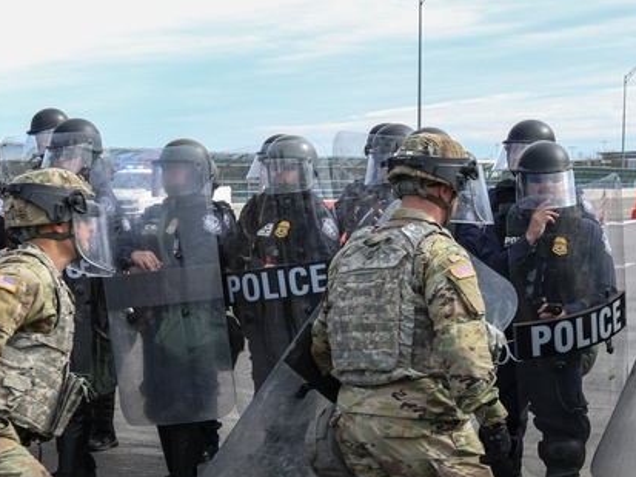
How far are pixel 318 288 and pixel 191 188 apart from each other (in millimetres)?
867

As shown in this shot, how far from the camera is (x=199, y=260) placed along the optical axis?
6.49 meters

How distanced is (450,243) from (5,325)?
4.74ft

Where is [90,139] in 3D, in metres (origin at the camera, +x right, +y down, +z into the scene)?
(-1.28, -0.56, 6.99)

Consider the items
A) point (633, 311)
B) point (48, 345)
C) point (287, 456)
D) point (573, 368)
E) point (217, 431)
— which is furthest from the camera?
point (633, 311)

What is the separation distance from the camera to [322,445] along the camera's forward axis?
13.7ft

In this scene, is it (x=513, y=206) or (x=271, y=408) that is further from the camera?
(x=513, y=206)

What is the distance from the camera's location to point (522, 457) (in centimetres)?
720

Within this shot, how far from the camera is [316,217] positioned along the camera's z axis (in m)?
6.41

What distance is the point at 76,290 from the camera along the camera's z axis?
6.63 metres

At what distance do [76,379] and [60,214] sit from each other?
1.73 feet

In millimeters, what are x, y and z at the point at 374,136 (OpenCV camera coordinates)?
(295, -540, 6739)

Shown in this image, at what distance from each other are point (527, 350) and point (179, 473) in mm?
1859

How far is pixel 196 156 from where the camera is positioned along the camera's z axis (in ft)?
21.6

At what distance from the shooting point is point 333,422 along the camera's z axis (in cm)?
413

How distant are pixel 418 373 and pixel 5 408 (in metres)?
1.29

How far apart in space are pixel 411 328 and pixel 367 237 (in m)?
0.36

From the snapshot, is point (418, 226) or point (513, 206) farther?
point (513, 206)

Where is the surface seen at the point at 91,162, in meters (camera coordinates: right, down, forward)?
(-1.26, -0.43, 6.90)

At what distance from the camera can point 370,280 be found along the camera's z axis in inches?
158

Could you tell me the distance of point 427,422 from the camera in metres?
3.96

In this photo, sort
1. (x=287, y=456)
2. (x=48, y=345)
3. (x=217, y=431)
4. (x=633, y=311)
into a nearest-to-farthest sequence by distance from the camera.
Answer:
1. (x=48, y=345)
2. (x=287, y=456)
3. (x=217, y=431)
4. (x=633, y=311)

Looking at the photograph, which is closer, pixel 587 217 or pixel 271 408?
pixel 271 408
